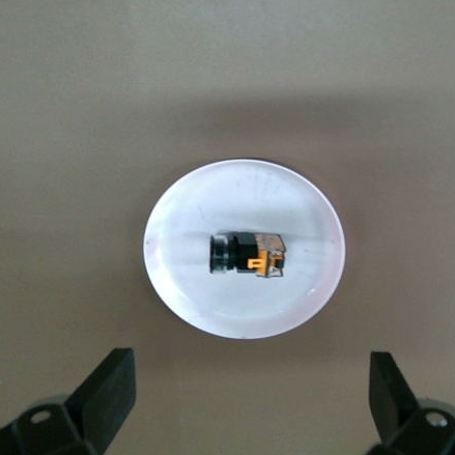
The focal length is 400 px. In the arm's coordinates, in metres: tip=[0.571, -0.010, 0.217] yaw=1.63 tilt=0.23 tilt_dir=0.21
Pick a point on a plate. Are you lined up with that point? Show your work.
Plate: pixel (230, 195)
Spot straight below the gripper: (259, 201)
Error right in the picture ≈ -0.027 m
Error up in the picture ≈ 0.007 m
Picture right, in the arm's axes = (cos(yaw), sin(yaw)) = (cos(1.63), sin(1.63)) = (-0.059, 0.998)
Picture up, in the arm's axes = (-sin(yaw), cos(yaw)) = (-0.998, -0.059)
Move = error right × picture right + error up × picture up = -0.027 × (-0.059, 0.998) + 0.007 × (-0.998, -0.059) = (-0.005, -0.027) m
Goal = tip + move = (0.571, -0.010) + (-0.005, -0.027) = (0.566, -0.037) m
Length of the move = √((-0.005)² + (-0.027)²) = 0.027 m
Lined up (within 0.02 m)? 0.027 ≥ 0.02, so no
